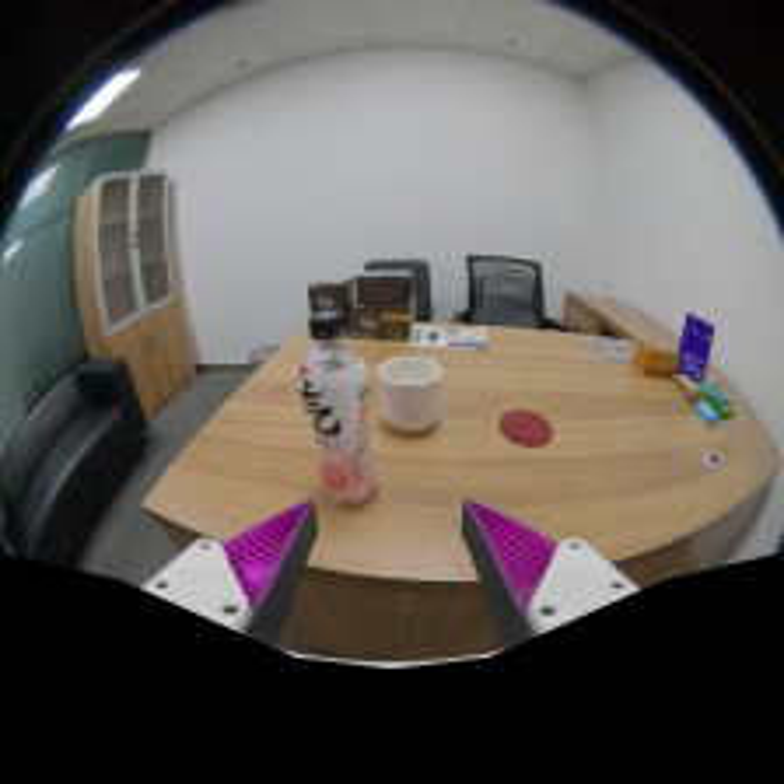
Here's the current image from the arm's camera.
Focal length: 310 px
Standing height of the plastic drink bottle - 8.1 inches.
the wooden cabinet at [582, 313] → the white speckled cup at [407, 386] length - 52.8 inches.
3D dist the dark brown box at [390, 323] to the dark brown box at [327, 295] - 6.9 inches.
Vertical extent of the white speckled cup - 3.5 inches.
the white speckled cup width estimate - 3.2 inches.
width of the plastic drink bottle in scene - 2.1 inches.
